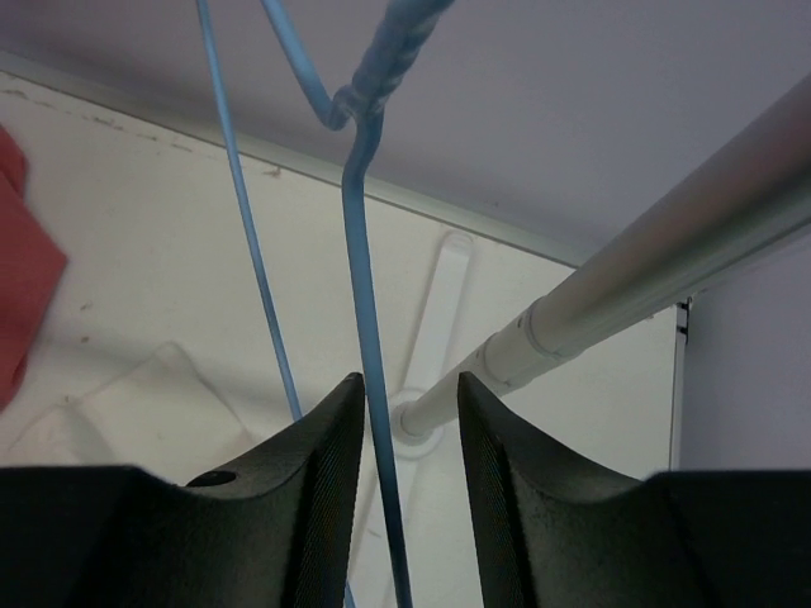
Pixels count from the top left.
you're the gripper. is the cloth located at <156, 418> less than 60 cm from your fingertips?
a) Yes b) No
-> a
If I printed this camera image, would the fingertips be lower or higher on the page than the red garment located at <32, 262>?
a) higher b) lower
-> b
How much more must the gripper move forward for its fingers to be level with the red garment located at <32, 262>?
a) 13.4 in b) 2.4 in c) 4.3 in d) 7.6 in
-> d
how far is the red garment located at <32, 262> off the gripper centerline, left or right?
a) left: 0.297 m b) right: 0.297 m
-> a
